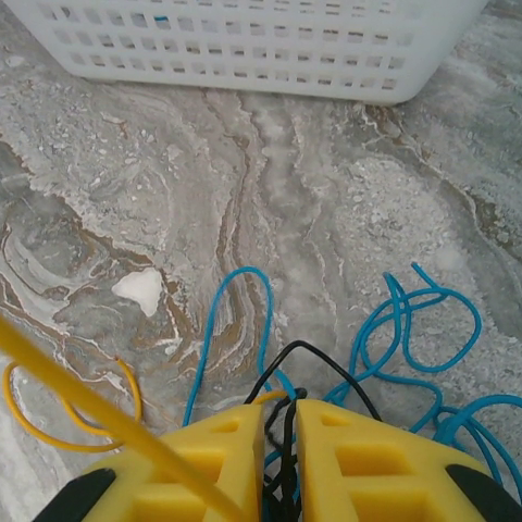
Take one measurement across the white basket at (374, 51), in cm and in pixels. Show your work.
Actual size ≈ 19.2 cm
Opposite edges: (49, 51), (449, 51)
Size in pixels = 449 − 49 = 400 px
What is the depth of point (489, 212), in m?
0.191
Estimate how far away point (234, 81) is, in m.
0.215
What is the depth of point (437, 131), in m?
0.218
